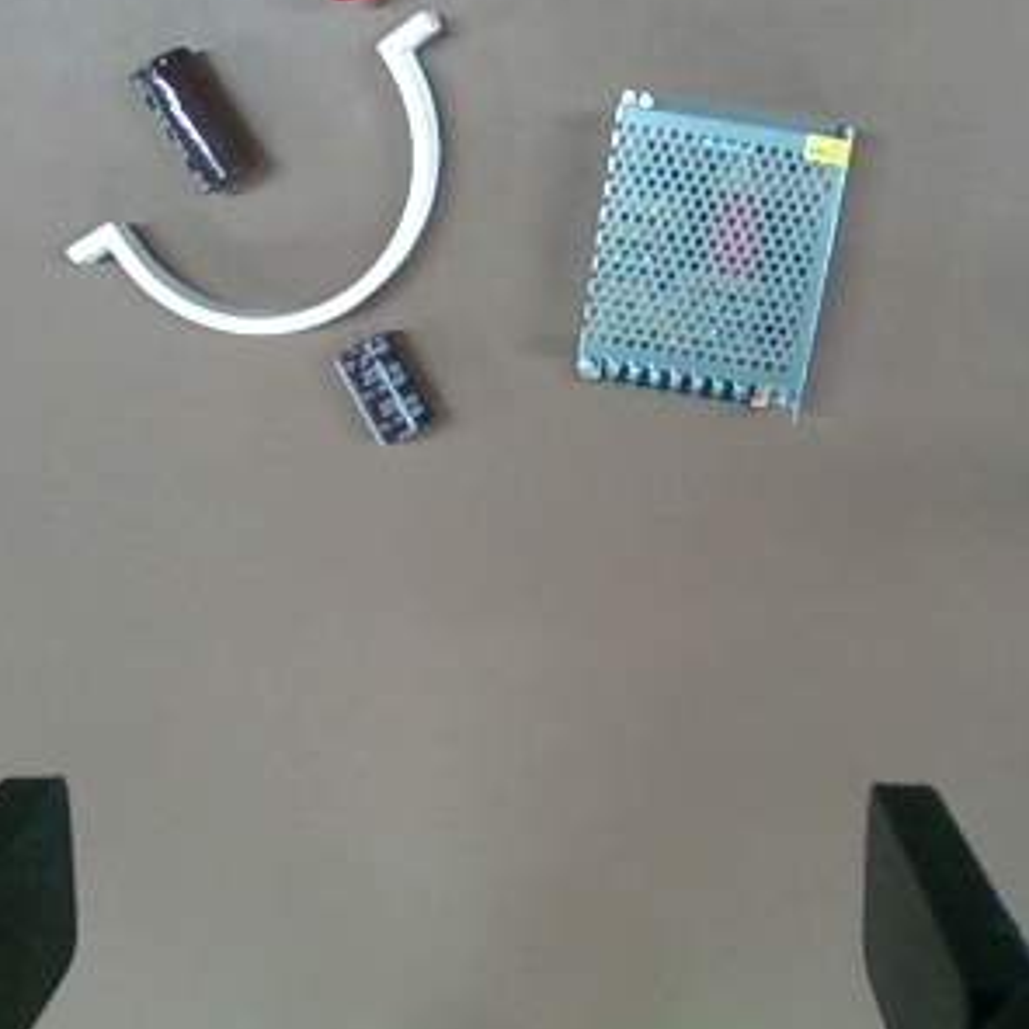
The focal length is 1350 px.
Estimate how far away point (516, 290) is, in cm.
62.1
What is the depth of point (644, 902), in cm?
67.3
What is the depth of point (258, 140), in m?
0.618
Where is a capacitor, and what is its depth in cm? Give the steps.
Pixel: (175, 81)
Opposite edges: (157, 56), (238, 178)
Size in pixels = sqrt((238 - 157)**2 + (178 - 56)**2) = 146 px
Real size ~ 6.3 cm
Distance from the camera = focal length * real size / size in pixels = 1350 * 6.3 / 146 = 58.3 cm
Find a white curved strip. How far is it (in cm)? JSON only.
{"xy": [106, 245], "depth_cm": 61.0}
